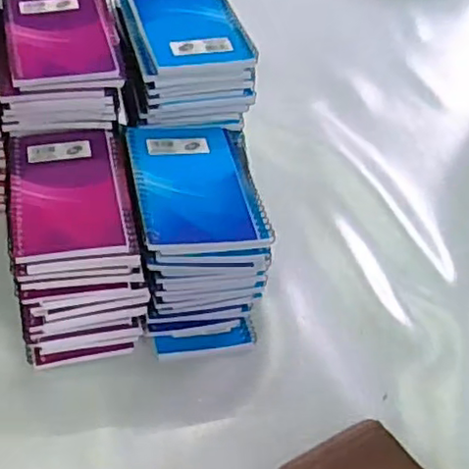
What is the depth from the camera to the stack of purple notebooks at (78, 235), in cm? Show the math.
Edge pixels: (54, 132), (96, 359)
True size across the line of sight ~ 19.1 cm
Size in the image = sqrt((96 - 54)**2 + (359 - 132)**2) = 231 px
Focal length ~ 640 px
Distance = focal length * true size / size in the image = 640 * 19.1 / 231 = 52.9 cm
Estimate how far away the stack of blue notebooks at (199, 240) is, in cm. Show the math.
Edge pixels: (192, 128), (218, 350)
True size across the line of sight ~ 18.8 cm
Size in the image = sqrt((218 - 192)**2 + (350 - 128)**2) = 224 px
Distance = focal length * true size / size in the image = 640 * 18.8 / 224 = 53.7 cm
